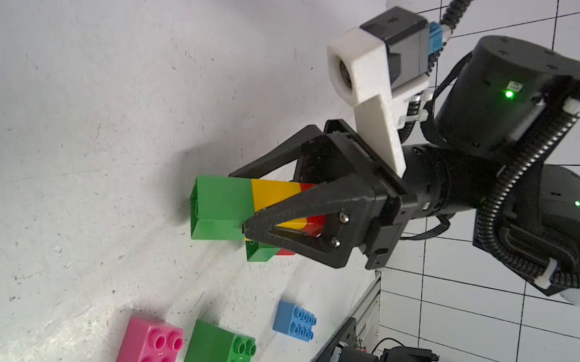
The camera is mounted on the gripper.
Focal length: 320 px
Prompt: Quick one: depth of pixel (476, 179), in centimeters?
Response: Looks like 26.7 cm.

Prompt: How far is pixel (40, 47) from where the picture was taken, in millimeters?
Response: I'd estimate 141 mm.

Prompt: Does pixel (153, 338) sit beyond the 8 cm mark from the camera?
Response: yes

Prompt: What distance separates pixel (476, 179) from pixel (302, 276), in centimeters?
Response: roughly 22.3 cm

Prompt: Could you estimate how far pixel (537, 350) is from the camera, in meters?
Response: The camera is 0.661 m from pixel (537, 350).

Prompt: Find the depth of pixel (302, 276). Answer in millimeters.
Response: Around 415 mm.

